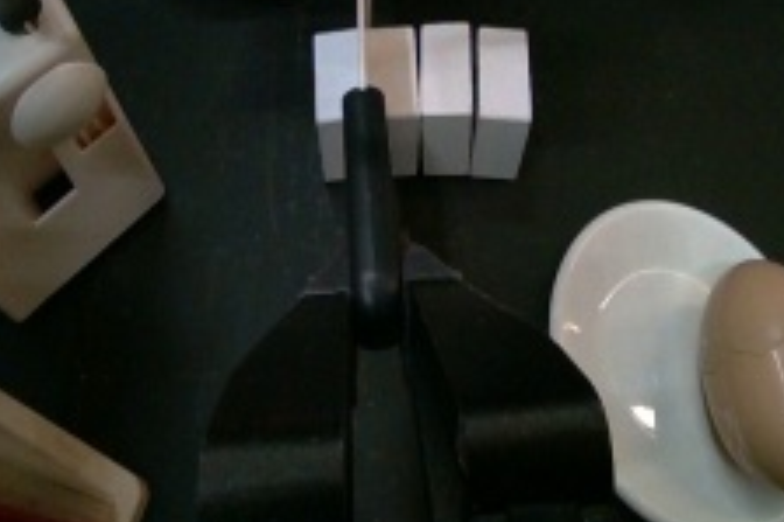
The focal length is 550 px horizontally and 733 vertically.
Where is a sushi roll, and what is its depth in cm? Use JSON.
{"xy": [449, 96], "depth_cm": 19.8}
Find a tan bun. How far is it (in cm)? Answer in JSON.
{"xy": [754, 348], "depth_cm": 15.9}
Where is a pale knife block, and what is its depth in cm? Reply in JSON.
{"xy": [1, 138], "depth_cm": 14.8}
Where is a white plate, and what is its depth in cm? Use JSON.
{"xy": [631, 348], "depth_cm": 18.8}
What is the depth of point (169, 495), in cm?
18.1
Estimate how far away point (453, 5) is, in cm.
25.6
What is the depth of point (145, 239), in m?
0.22
